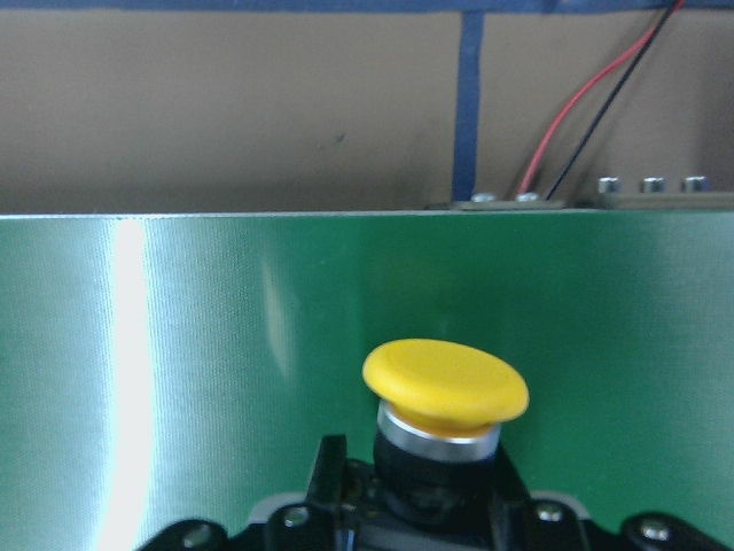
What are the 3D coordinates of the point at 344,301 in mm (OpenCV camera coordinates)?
(-7, 7, 149)

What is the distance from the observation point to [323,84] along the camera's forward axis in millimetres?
283

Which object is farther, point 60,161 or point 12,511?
point 60,161

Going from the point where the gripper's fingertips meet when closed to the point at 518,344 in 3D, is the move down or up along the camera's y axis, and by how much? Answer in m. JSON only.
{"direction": "up", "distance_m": 0.038}

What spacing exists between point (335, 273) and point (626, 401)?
9.0cm

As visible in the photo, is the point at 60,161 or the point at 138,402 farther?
the point at 60,161

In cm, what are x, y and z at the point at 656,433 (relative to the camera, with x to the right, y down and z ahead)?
(8.3, 4.5, 15.3)

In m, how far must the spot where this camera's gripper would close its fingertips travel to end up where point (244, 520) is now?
0.05

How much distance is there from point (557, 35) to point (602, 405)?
212 mm

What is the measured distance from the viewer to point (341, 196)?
288 mm

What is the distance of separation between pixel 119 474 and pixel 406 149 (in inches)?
7.97

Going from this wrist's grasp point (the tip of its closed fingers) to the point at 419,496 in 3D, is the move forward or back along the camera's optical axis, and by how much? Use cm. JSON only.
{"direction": "back", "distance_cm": 4.2}

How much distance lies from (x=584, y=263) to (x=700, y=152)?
0.643ft

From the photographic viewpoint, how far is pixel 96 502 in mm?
165

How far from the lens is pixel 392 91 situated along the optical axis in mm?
283

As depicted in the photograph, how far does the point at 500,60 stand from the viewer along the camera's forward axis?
282 mm

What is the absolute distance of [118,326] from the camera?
15.5 centimetres

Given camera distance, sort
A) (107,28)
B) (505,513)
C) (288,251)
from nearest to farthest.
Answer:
(505,513) → (288,251) → (107,28)

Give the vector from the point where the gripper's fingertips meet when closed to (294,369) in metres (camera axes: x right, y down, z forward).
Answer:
(-0.033, -0.031, -0.007)

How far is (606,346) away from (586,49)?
0.20 meters

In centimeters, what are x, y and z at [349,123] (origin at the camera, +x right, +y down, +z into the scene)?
(-1.1, -8.1, 28.5)

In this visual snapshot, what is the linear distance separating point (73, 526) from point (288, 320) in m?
0.10

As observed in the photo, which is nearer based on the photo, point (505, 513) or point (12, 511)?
point (505, 513)

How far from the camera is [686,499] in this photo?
6.22 inches

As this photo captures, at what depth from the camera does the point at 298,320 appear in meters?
0.15

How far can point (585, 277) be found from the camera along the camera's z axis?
147 mm

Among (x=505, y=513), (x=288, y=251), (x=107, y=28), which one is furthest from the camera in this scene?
(x=107, y=28)
